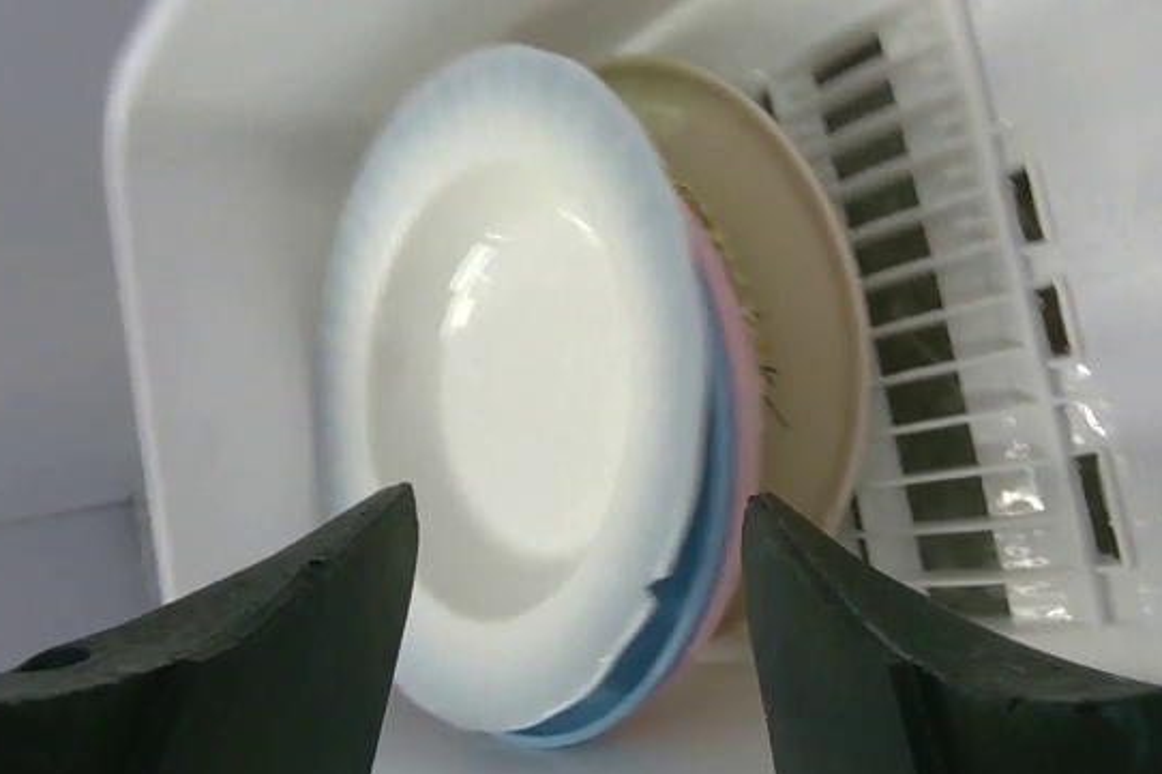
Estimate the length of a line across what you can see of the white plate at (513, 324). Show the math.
Physical size ≈ 19.7 cm
Opposite edges: (513, 48), (513, 727)
Size in pixels = 727 − 48 = 679 px
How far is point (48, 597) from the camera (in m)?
0.901
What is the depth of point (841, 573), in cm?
10.1
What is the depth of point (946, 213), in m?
0.235
